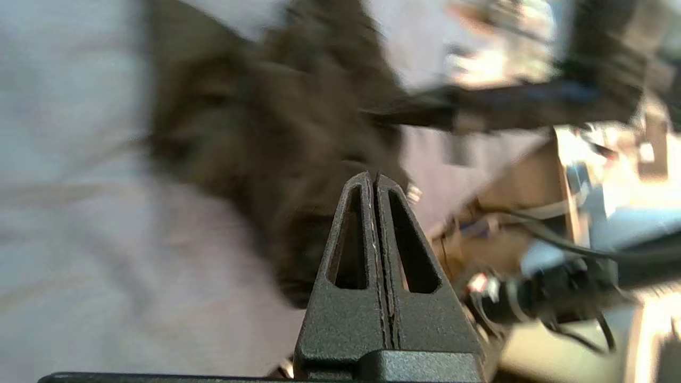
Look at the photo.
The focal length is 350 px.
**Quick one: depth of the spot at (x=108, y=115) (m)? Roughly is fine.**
Maybe 0.25 m.

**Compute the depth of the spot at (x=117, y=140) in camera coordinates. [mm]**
The spot at (x=117, y=140) sits about 250 mm away.

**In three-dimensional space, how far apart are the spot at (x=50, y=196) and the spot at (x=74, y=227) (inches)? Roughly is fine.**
Just about 1 in.

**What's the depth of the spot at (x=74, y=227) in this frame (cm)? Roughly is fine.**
Roughly 23 cm from the viewpoint.

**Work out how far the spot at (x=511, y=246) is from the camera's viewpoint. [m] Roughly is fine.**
Maybe 1.29 m.

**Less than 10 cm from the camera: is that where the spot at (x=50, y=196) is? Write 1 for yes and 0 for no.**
0

